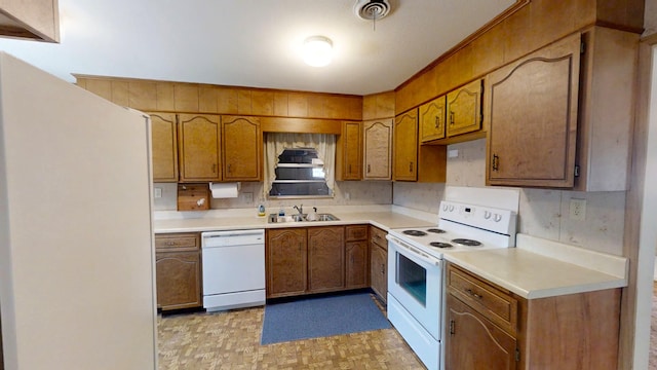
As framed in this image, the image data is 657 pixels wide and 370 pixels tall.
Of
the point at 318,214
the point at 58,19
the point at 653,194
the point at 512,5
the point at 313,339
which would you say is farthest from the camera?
the point at 318,214

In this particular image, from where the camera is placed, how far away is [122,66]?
2.40m

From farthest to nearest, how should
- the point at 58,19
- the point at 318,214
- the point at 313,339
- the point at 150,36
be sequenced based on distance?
1. the point at 318,214
2. the point at 313,339
3. the point at 150,36
4. the point at 58,19

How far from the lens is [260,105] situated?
9.96 ft

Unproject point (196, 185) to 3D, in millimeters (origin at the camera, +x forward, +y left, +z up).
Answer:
(3098, 1539, -6)

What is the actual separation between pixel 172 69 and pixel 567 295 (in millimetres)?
3271

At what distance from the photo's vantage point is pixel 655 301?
2678 millimetres

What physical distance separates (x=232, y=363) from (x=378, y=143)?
2.57m

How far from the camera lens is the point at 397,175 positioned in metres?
2.98

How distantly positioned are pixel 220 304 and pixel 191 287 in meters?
0.34

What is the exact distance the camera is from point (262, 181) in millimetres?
3262

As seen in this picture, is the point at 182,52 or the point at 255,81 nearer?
the point at 182,52

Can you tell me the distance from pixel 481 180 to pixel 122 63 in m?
3.28

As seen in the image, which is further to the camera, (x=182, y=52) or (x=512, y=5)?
(x=182, y=52)

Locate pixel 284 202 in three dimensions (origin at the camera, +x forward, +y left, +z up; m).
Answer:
(3.45, 0.57, -0.23)

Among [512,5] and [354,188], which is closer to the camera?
[512,5]

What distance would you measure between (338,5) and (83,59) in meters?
2.26

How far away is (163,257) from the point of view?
2.60m

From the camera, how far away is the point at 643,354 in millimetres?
1308

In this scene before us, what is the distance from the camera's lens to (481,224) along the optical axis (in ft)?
6.91

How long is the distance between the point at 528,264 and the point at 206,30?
2508 mm

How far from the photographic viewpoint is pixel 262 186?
3367 millimetres

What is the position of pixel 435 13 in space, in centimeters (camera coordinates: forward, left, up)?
(163, -66, 105)
